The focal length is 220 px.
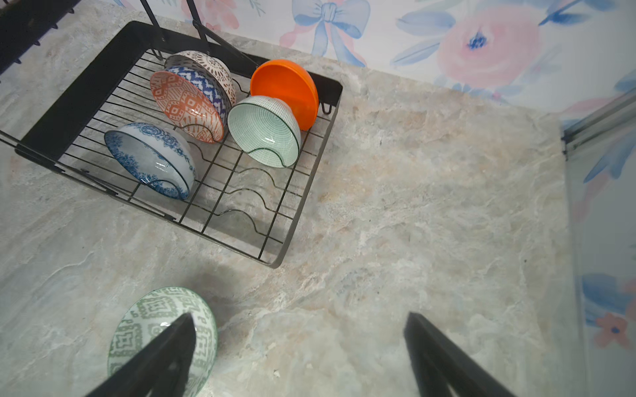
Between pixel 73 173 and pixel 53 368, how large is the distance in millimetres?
273

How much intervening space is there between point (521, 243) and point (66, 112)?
73.7 cm

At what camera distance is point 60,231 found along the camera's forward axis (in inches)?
13.63

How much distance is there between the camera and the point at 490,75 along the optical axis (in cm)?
39.8

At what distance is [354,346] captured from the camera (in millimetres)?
294

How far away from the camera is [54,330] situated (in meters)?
0.301

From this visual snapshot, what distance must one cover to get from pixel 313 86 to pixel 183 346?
1.037 feet

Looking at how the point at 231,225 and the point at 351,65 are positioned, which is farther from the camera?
the point at 351,65

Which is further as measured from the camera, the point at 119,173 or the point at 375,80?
the point at 375,80

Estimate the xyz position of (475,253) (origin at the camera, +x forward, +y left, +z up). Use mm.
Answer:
(333, -261, -77)

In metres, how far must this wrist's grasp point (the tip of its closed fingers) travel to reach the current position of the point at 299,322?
0.236

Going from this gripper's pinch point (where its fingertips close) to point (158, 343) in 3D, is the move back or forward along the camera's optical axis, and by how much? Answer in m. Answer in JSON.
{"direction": "back", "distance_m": 0.020}

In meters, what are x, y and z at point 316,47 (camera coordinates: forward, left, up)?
(0.462, -0.031, 0.295)

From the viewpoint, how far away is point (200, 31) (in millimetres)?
360

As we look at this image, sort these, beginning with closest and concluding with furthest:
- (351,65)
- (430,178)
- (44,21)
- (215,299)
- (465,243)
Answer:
(44,21), (215,299), (465,243), (430,178), (351,65)

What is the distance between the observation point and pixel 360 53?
0.441 meters

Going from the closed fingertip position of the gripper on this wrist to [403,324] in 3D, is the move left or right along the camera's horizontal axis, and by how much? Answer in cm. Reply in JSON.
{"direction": "right", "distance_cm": 14.0}

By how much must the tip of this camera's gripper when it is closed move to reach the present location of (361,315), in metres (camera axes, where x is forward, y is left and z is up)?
(0.212, -0.084, -0.101)

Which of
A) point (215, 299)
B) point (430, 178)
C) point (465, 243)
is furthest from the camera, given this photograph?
point (430, 178)

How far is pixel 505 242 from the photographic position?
0.338m

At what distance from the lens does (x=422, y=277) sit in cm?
32.2

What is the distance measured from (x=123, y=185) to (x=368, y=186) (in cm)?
40.5

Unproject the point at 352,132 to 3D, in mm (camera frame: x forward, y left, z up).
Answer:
(404, -92, 112)

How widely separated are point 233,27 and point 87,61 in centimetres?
30.9

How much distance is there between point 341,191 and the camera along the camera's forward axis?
36.6 cm

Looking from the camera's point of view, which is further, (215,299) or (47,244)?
(47,244)

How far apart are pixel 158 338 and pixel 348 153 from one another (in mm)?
359
